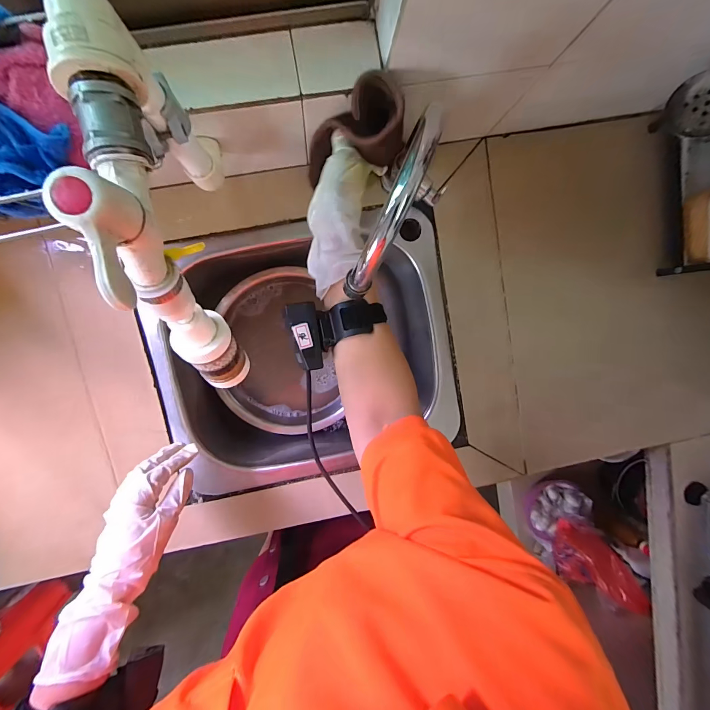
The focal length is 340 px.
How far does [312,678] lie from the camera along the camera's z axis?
190 mm

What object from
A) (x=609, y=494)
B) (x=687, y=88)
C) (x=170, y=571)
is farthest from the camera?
(x=170, y=571)

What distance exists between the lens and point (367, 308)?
33.9cm

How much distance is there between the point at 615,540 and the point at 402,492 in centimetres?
121.2

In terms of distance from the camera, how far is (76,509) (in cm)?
52.9

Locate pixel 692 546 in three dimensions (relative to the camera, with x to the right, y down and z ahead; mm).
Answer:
(545, 309, 546)

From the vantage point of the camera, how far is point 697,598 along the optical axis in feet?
1.76

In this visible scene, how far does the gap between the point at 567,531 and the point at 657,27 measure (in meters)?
1.13

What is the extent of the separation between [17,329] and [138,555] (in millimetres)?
374

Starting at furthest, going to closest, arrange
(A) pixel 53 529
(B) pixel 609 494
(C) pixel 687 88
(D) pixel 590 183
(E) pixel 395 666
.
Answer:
(B) pixel 609 494, (D) pixel 590 183, (A) pixel 53 529, (C) pixel 687 88, (E) pixel 395 666

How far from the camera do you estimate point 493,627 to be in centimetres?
18.1

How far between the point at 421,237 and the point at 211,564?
4.550 feet

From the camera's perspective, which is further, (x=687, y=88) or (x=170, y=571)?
(x=170, y=571)

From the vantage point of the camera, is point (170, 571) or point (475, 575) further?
point (170, 571)

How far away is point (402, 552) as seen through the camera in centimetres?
23.3

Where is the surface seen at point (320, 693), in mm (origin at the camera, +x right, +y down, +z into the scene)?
(-19, 184, 184)

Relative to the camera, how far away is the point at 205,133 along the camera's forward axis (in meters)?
0.34

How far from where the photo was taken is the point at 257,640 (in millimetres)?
259

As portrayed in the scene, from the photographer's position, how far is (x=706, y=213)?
1.483ft

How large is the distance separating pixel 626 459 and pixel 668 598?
490 millimetres

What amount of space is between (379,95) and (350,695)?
1.436 feet

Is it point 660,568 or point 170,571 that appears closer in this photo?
point 660,568

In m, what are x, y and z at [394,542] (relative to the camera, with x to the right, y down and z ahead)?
(0.028, 0.135, 0.243)
